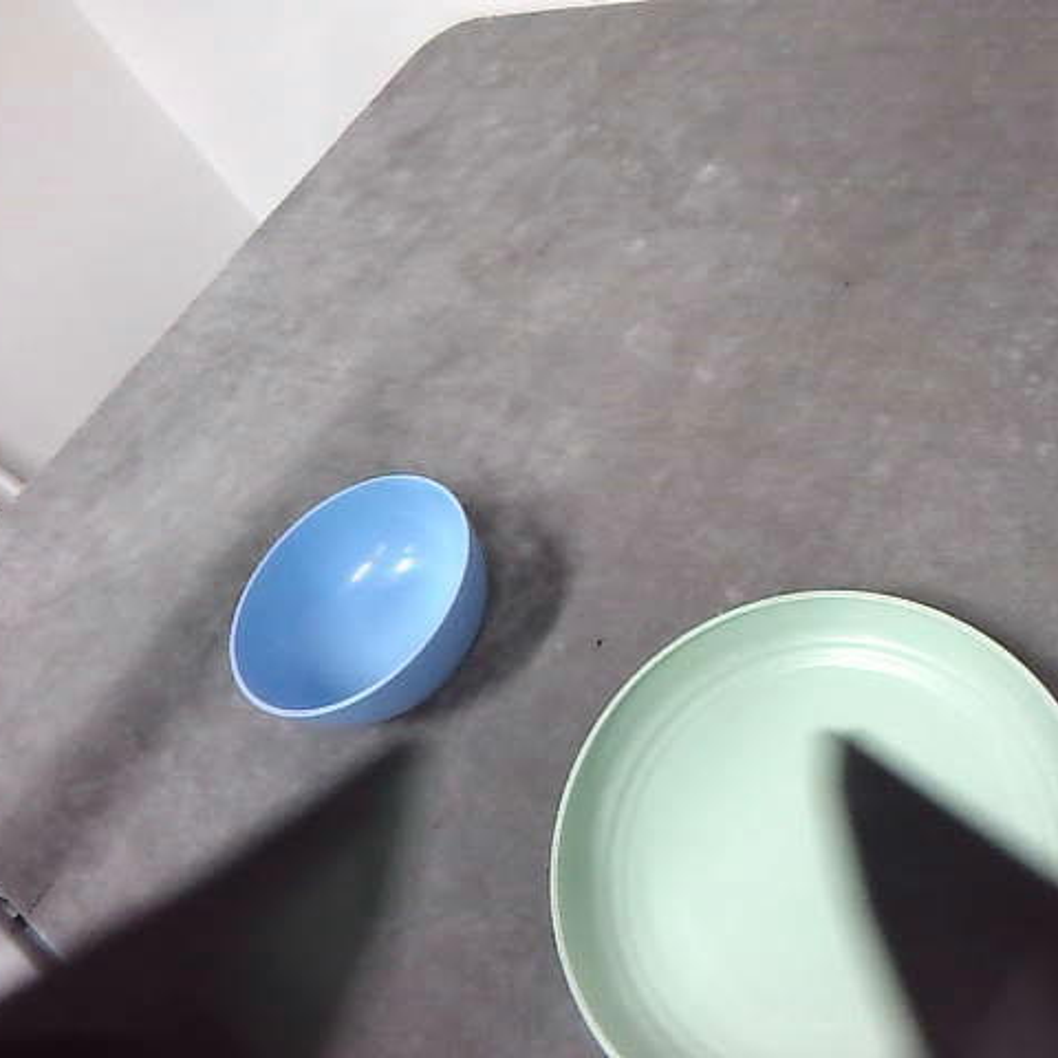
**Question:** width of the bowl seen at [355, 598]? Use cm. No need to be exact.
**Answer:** approx. 13 cm

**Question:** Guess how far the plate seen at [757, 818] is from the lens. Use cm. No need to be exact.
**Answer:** approx. 38 cm

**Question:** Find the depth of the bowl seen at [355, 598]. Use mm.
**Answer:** approx. 527 mm

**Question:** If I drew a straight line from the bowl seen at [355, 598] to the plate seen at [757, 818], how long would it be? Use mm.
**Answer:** approx. 252 mm

